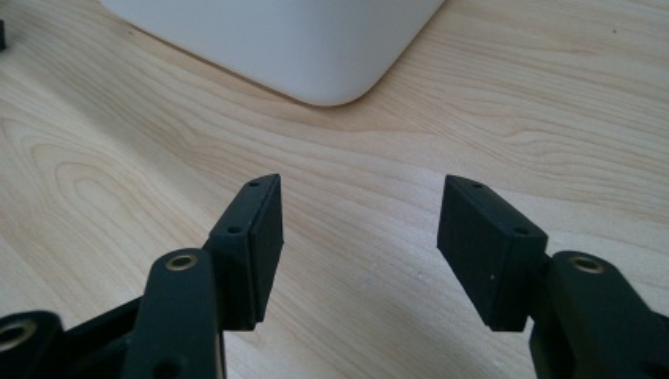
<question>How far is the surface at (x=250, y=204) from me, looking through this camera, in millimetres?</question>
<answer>Approx. 86mm.</answer>
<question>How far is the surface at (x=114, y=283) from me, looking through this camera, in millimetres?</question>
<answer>Approx. 168mm.</answer>
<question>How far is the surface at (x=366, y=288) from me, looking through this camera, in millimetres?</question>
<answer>Approx. 152mm.</answer>
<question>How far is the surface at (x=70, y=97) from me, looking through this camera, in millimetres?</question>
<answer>Approx. 241mm.</answer>
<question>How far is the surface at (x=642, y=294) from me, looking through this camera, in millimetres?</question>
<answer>Approx. 137mm.</answer>
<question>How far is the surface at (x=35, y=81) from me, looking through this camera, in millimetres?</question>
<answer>Approx. 255mm.</answer>
